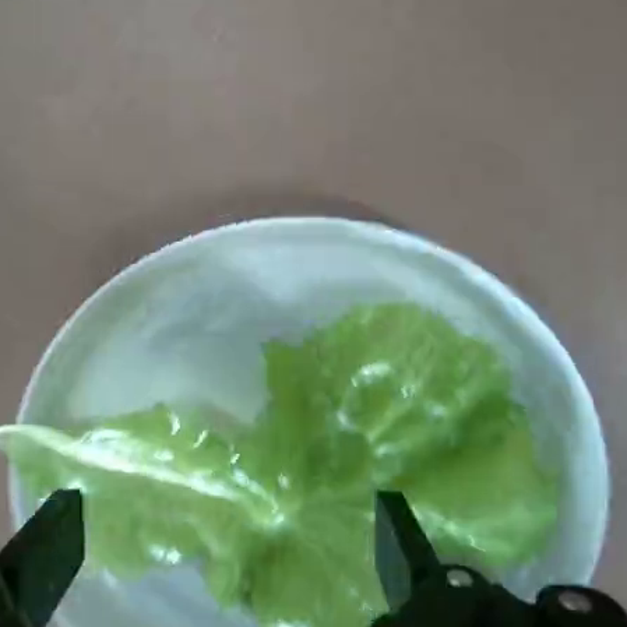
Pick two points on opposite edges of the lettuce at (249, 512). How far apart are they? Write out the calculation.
Physical size ~ 14.4 cm
Edges: (99, 563), (527, 420)
Size in the image = sqrt((527 - 99)**2 + (563 - 420)**2) = 451 px
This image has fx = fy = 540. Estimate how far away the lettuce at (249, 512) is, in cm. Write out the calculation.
Distance = focal length * physical size / size in the image = 540 * 14.4 / 451 = 17.2 cm
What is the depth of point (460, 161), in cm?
16.1
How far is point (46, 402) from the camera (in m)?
0.173
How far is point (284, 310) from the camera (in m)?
0.169
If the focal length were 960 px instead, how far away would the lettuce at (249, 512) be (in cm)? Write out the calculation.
Distance = focal length * physical size / size in the image = 960 * 14.4 / 451 = 30.7 cm
